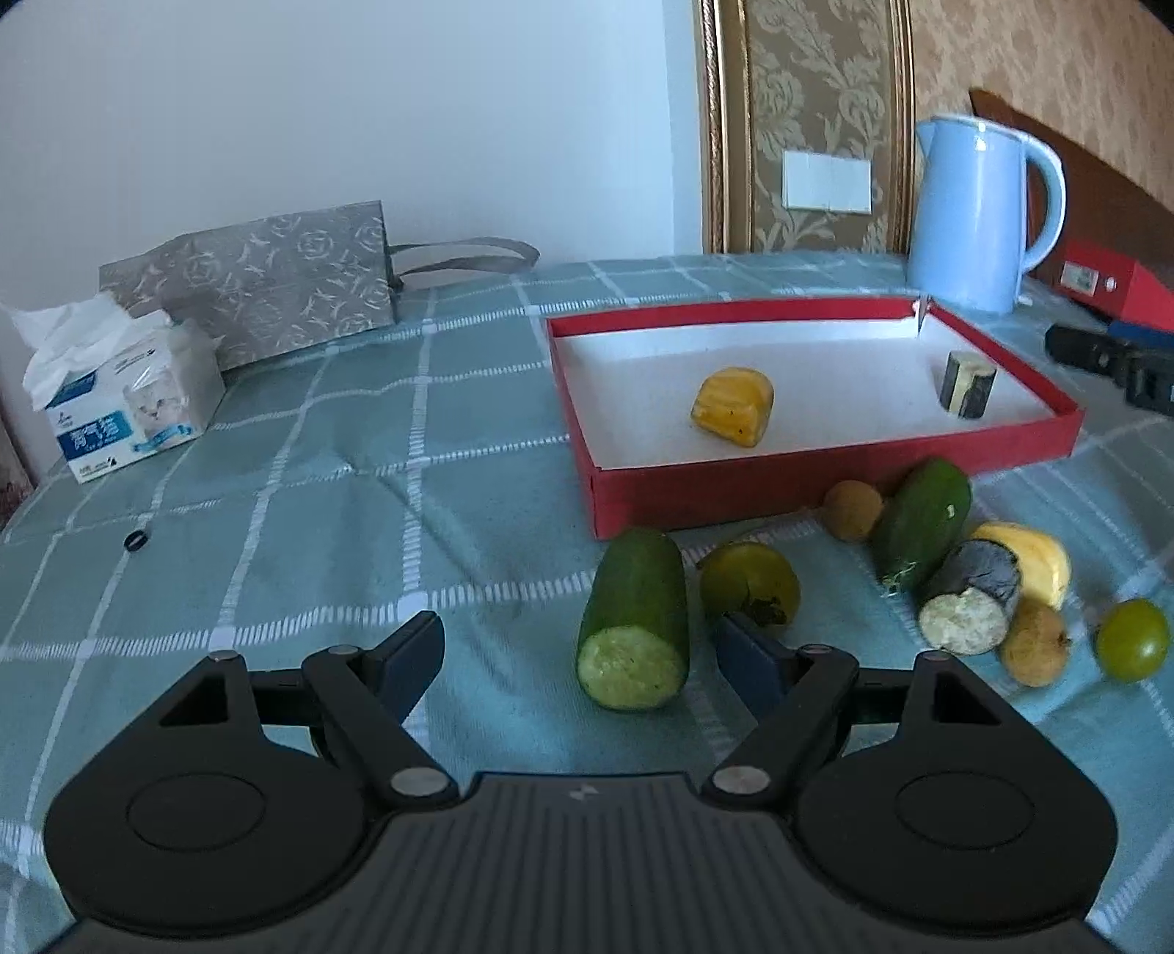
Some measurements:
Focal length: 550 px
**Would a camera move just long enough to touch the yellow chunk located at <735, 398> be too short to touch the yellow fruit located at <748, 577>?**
no

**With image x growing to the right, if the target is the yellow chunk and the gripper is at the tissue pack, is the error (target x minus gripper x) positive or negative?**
positive

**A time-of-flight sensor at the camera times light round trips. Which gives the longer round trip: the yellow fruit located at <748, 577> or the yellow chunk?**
the yellow chunk

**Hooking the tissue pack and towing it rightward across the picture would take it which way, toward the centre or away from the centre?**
toward the centre

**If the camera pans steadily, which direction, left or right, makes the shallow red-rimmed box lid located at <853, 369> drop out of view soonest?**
left

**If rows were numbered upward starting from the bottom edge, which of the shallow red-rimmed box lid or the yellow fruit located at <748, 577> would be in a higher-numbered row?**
the shallow red-rimmed box lid

